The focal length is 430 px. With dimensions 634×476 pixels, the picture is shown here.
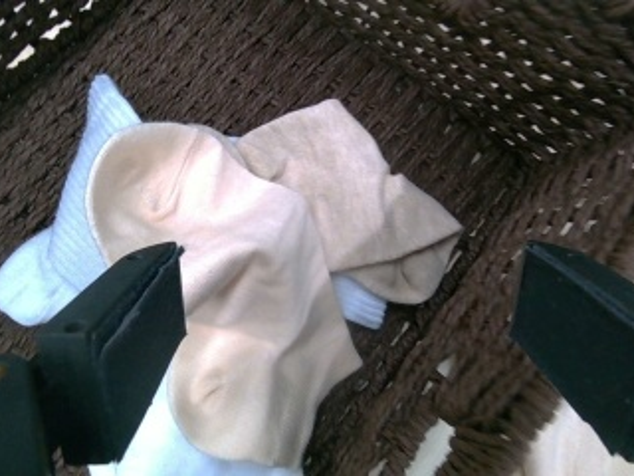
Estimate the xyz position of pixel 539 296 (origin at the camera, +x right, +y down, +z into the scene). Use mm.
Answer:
(45, 12, 87)

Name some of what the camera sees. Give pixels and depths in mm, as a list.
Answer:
- beige sock (234, 328): 191 mm
- white ribbed sock (70, 238): 184 mm

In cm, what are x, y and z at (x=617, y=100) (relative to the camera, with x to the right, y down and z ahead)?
(12.4, -5.7, 17.9)

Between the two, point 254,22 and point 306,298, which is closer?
point 306,298

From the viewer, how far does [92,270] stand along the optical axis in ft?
0.615

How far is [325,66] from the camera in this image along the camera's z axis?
0.815 feet

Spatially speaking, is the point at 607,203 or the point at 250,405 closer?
the point at 607,203

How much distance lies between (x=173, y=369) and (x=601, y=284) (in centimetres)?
16.7

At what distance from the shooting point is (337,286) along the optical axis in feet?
0.707

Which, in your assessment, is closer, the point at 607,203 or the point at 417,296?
the point at 607,203

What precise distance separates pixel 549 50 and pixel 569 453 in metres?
0.206

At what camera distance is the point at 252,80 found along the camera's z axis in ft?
0.785

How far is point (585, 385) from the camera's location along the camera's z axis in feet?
0.247

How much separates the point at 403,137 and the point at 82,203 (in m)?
0.169

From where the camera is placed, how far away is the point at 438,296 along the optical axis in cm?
23.0

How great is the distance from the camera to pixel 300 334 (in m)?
0.200

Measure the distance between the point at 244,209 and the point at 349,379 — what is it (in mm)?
102

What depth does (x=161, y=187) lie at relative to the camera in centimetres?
18.0
